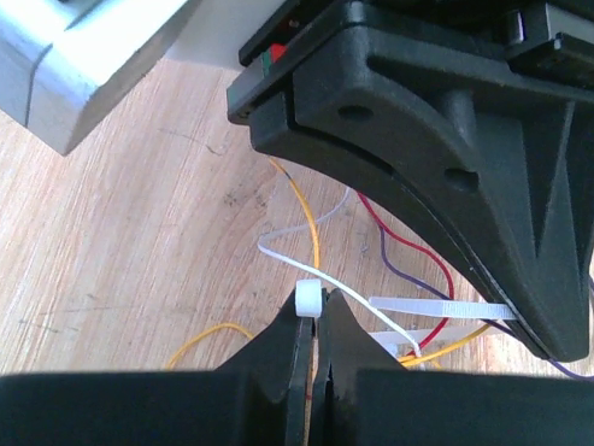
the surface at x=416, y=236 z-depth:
24.1 cm
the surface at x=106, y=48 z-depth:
7.9 cm
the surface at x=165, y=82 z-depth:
35.9 cm
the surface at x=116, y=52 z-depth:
8.0 cm
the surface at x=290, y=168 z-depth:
28.7 cm
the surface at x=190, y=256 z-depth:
28.0 cm
